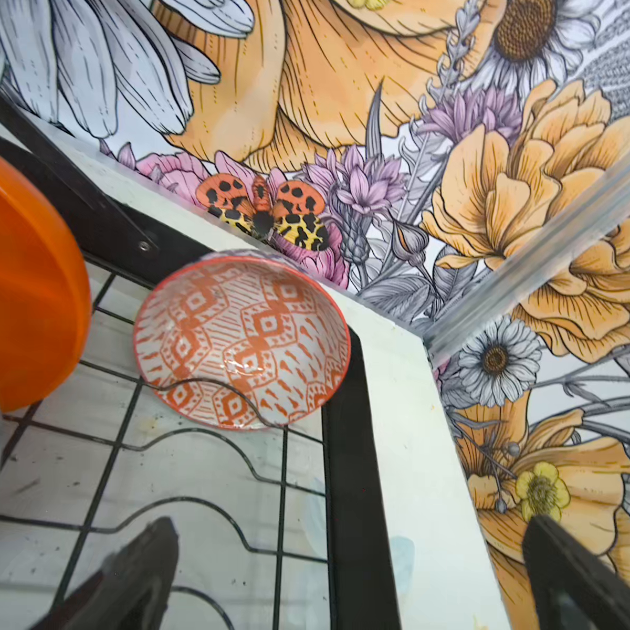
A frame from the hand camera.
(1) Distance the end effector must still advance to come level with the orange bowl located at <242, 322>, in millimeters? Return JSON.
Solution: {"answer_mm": 143}
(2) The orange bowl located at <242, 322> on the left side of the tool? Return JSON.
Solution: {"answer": true}
